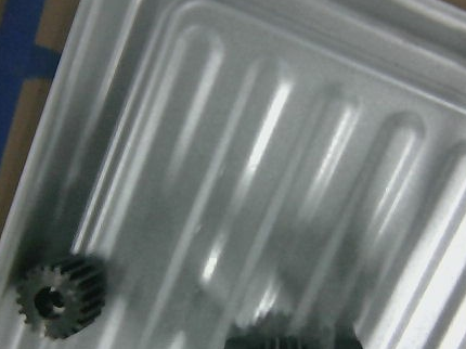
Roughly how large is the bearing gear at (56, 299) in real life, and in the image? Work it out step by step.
True span ≈ 2.4 cm
Opposite edges: (19, 310), (104, 286)
Span in pixels = √((104 − 19)² + (310 − 286)²) = 88 px
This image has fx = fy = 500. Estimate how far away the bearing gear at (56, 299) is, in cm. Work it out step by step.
Distance from the camera = focal length × true span ÷ span in pixels = 500 × 2.4 ÷ 88 = 13.6 cm
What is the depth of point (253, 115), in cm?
14.0
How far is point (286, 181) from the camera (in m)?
0.14
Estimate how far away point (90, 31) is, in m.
0.13
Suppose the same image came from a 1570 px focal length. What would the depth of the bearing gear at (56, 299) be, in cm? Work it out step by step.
Distance from the camera = focal length × true span ÷ span in pixels = 1570 × 2.4 ÷ 88 = 42.8 cm
